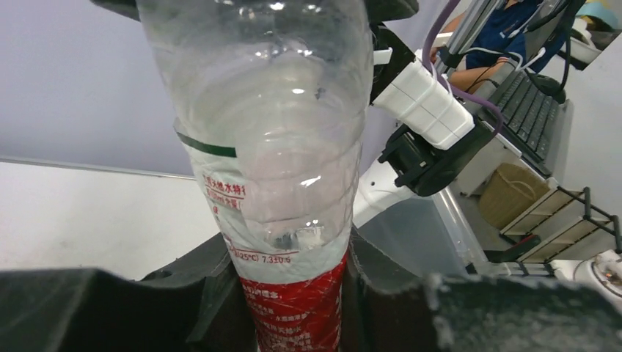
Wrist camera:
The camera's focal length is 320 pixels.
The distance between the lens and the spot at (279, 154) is 6.7 centimetres.
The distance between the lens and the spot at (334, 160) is 7.3 centimetres.
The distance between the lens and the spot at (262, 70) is 6.3 centimetres.
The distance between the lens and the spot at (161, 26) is 6.2 centimetres.
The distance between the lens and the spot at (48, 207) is 59.7 centimetres.
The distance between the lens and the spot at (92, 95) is 61.8 centimetres.
